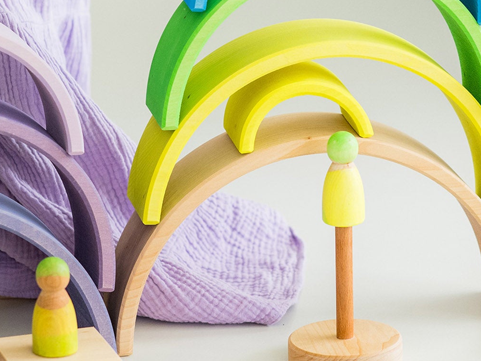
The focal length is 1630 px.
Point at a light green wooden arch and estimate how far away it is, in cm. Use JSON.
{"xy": [294, 51], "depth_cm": 116.9}
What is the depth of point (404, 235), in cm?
138.7
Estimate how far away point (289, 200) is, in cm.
146.7
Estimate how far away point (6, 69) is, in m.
1.28
